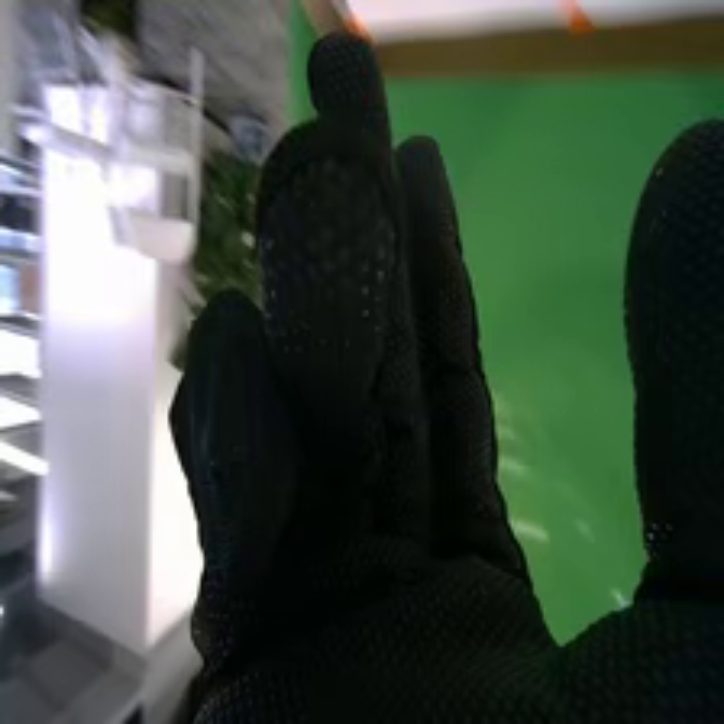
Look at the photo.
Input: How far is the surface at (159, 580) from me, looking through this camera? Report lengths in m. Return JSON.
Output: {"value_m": 2.56}
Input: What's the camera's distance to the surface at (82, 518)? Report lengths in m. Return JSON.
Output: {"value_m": 2.54}
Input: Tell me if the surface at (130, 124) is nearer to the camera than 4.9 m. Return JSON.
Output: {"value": true}
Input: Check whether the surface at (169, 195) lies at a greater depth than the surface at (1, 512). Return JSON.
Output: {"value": false}
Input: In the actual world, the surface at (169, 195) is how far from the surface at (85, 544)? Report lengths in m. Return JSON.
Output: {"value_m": 1.52}
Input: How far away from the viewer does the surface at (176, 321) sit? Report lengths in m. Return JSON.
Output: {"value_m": 2.49}
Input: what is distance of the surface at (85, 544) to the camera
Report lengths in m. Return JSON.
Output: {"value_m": 2.54}
